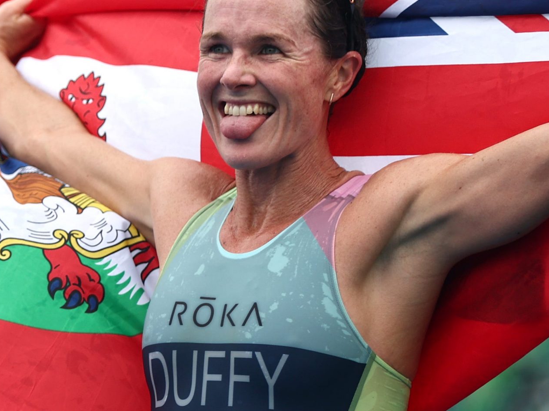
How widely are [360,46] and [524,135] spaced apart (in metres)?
0.45

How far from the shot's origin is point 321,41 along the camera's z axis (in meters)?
2.47

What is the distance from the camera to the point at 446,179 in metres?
2.36

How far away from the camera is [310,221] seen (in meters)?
2.47

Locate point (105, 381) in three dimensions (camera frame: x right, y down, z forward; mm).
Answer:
(-360, 377, 2837)

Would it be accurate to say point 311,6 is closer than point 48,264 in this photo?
Yes

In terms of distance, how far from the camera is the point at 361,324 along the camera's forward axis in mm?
2389

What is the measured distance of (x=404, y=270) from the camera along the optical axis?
7.89ft

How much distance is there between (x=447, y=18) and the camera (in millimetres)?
2810

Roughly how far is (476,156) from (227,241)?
513 millimetres

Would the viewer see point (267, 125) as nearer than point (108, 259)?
Yes

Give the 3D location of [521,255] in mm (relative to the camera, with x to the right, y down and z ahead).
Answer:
(463, 93, 2487)

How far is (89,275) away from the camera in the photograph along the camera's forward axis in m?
2.91

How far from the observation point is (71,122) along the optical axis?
315cm

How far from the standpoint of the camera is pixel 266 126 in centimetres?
243

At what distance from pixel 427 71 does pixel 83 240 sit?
0.83 metres

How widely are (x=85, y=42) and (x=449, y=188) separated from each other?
1.30m

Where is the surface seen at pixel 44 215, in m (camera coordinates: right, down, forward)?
(-0.51, 0.02, 2.94)

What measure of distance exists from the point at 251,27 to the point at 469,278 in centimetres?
63

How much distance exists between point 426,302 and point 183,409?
0.49 m

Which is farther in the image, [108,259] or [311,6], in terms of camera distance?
[108,259]
